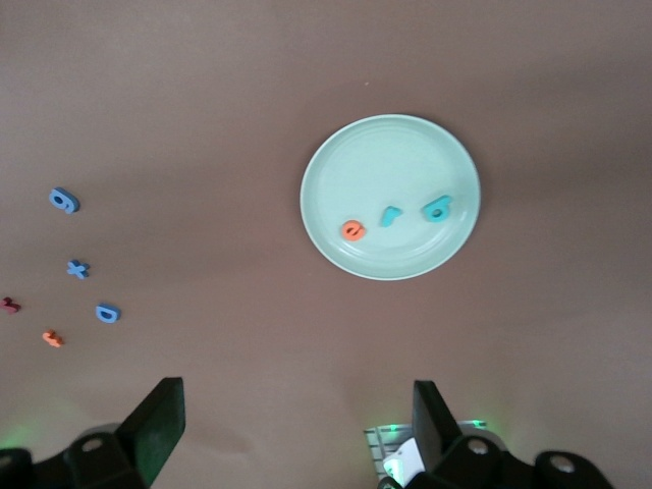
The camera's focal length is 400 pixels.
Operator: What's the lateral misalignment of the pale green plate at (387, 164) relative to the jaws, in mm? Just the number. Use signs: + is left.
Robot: -80
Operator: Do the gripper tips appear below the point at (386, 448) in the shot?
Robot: no
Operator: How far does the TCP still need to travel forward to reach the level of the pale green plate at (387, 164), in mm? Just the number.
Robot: 292
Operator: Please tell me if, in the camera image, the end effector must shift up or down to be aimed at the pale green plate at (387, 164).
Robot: up
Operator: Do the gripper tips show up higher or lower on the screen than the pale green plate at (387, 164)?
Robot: lower
